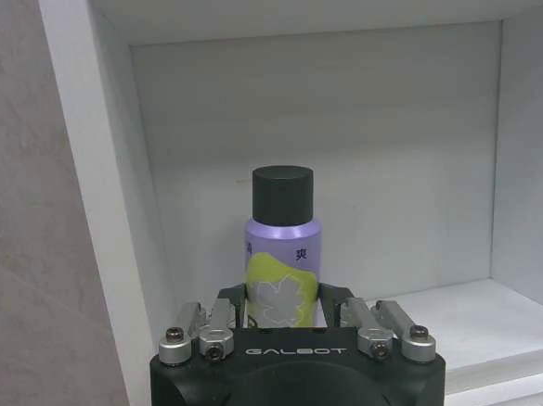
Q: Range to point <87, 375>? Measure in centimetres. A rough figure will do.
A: 27 centimetres
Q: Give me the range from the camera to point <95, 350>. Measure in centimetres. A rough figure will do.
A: 27 centimetres
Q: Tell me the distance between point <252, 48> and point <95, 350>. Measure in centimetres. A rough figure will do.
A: 25 centimetres
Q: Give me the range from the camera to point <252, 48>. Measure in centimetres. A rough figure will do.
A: 24 centimetres
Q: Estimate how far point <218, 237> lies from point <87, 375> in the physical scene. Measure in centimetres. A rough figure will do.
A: 15 centimetres
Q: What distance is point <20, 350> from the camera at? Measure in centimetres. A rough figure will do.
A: 26 centimetres
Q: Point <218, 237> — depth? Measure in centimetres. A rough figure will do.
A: 26 centimetres
